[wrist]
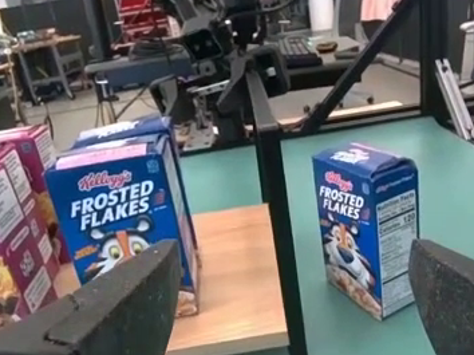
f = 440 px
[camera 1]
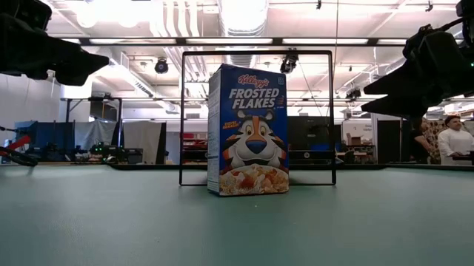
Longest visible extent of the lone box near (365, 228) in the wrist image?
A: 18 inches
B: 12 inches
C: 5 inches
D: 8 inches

C

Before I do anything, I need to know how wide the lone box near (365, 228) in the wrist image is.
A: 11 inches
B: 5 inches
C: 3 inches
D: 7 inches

C

